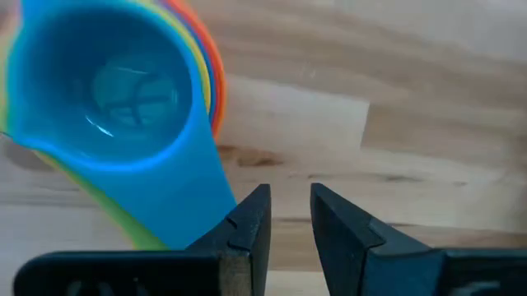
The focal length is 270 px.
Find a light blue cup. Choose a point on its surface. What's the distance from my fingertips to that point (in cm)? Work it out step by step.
Where the fingertips would meet: pixel (294, 194), depth ≈ 10.9 cm
Light blue cup: pixel (107, 111), depth ≈ 14.1 cm
Ahead = object depth - fingertip depth = 14.1 - 10.9 = 3.2 cm
Right of the fingertips ≈ -9.6 cm
Down from the fingertips ≈ -3.9 cm
Distance = √(ahead² + right² + down²) = √(3.2² + (-9.6)² + (-3.9)²) = 10.8 cm
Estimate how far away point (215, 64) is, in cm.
11.2
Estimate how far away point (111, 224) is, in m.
0.170
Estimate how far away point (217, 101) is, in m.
0.114
